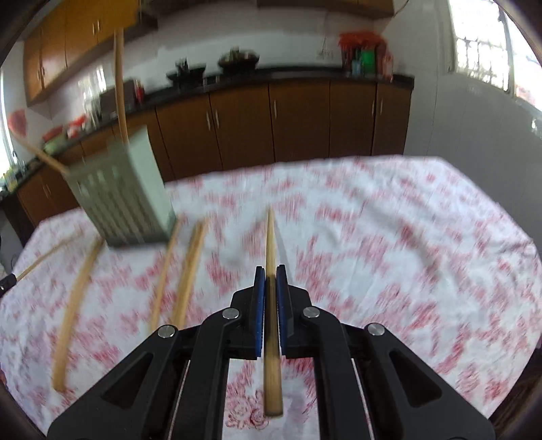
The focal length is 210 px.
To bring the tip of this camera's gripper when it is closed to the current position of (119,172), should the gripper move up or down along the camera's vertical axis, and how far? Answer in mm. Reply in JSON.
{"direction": "up", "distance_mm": 89}

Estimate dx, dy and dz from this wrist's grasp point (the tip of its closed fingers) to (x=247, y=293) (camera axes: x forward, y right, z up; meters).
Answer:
(-0.034, -0.012, 0.001)

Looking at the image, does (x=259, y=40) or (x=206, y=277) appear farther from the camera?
(x=259, y=40)

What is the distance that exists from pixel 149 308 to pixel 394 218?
13.07 inches

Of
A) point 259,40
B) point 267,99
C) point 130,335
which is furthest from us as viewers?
point 259,40

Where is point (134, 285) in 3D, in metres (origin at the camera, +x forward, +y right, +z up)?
(0.209, -0.167, -0.081)

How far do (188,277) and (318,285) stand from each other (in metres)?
0.140

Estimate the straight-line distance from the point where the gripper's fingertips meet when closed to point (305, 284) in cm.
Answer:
8.5

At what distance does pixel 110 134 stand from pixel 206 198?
4.717 feet

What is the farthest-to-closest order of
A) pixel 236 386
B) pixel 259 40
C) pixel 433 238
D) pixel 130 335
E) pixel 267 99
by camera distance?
pixel 259 40 → pixel 267 99 → pixel 433 238 → pixel 130 335 → pixel 236 386

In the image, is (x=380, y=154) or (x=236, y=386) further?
(x=380, y=154)

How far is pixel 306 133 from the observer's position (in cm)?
136.6

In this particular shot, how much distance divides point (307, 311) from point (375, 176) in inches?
14.11

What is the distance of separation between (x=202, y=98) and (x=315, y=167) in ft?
3.658

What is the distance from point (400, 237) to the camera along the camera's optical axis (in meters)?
0.233

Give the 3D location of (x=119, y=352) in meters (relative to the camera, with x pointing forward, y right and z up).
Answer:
(0.140, -0.157, -0.138)

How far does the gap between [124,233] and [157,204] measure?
0.078 meters

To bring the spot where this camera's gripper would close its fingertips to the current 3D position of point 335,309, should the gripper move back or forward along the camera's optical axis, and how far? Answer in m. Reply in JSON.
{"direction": "forward", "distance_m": 0.047}

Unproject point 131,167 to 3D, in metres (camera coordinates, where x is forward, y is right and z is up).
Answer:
(0.183, -0.149, 0.056)

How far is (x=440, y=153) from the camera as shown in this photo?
1098 mm

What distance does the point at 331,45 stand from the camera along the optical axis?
4.457 feet

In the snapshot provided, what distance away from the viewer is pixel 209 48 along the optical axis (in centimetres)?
128.0

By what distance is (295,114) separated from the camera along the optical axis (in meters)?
1.275

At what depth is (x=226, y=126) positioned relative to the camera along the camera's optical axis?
126.8 centimetres

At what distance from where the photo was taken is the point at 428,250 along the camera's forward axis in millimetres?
208

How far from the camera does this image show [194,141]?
50.81 inches

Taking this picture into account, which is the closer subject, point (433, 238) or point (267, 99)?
point (433, 238)
